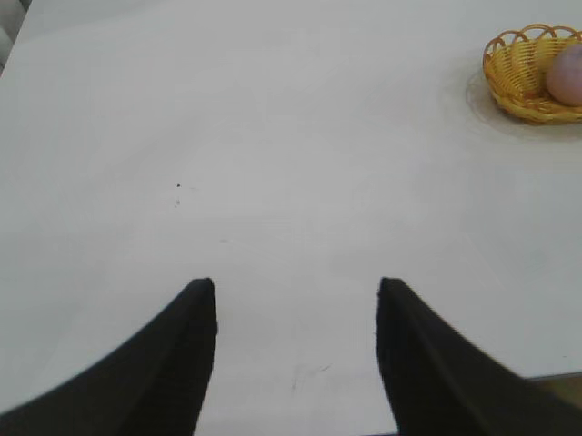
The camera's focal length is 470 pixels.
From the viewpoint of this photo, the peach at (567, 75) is 431 millimetres away.
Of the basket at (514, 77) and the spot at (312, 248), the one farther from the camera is the basket at (514, 77).
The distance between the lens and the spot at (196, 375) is 105 millimetres.
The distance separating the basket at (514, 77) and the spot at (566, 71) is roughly 50 millimetres.
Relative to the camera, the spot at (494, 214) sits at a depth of 398 millimetres.
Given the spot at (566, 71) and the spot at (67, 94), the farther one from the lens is the spot at (67, 94).
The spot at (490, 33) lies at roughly 558 millimetres from the camera.
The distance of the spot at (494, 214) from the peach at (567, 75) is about 153 millimetres.
